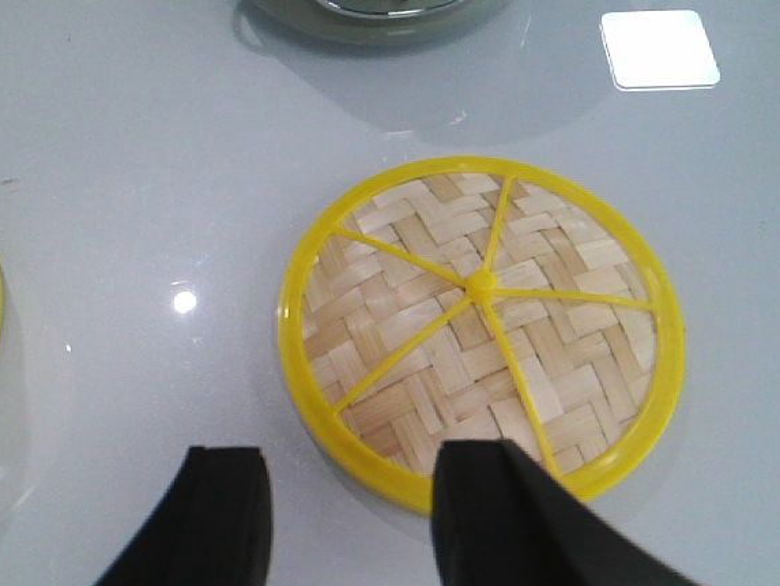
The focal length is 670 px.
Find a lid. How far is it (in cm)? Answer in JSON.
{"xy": [481, 329], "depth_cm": 34.7}
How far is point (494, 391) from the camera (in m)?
0.336
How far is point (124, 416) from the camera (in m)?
0.372
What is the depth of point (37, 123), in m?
0.478
